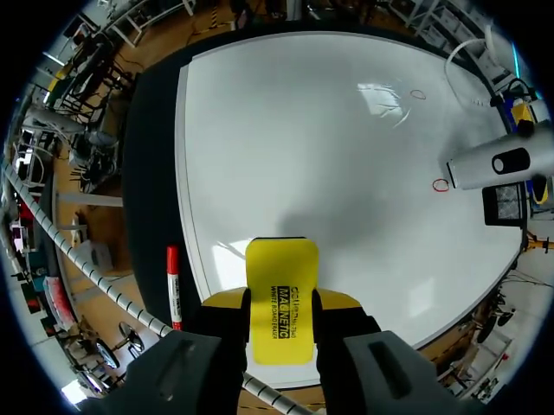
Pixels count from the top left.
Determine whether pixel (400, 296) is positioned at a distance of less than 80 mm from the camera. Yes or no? No.
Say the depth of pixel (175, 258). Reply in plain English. Maybe 203 mm.
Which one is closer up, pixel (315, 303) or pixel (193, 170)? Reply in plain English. Pixel (315, 303), it seems.
